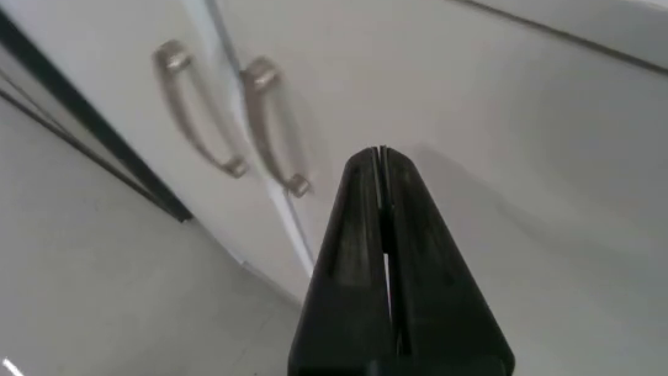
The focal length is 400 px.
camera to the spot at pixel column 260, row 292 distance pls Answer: 856 millimetres
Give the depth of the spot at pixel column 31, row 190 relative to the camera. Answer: 1080 millimetres
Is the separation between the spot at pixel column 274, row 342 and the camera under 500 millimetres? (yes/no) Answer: no
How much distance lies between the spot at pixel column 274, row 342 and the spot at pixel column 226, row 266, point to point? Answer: 197 millimetres
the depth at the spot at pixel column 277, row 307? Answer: 834 millimetres
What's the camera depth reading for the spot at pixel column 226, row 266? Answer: 893 millimetres
